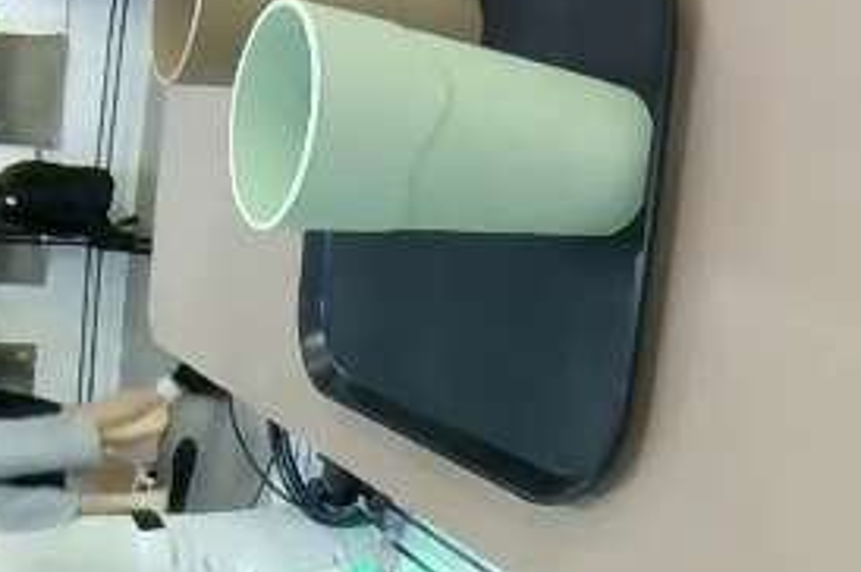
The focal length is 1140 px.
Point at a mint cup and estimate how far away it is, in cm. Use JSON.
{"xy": [372, 121], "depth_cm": 38.1}
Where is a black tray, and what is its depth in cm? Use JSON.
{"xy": [491, 347], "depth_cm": 56.6}
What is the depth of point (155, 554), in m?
0.97
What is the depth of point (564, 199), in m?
0.44
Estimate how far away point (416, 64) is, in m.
0.39
